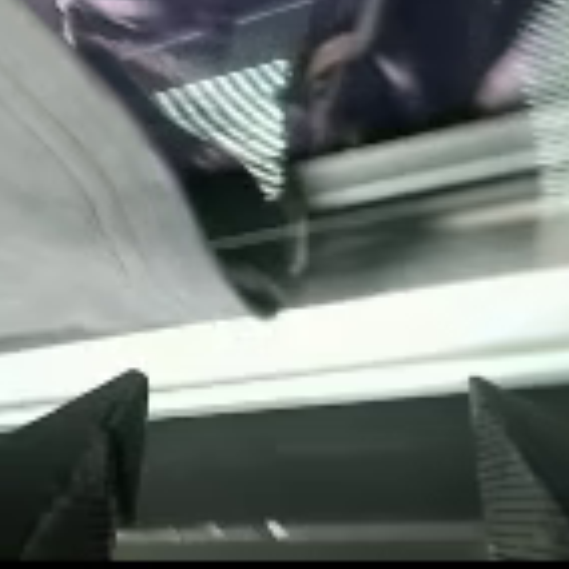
Operator: Distance from camera: which is greater, pixel x=498, y=102 or pixel x=494, y=270?
Robot: pixel x=494, y=270
Operator: Please tell me the depth of pixel x=454, y=222 as seen from the camera. Use centimeters. Just the number.
Robot: 20.4
Operator: How far off is pixel x=298, y=230 from pixel x=454, y=410, in centimeters? Just the number.
Robot: 8.5
Operator: Would pixel x=454, y=410 be farther from the viewpoint than pixel x=298, y=230?
Robot: yes
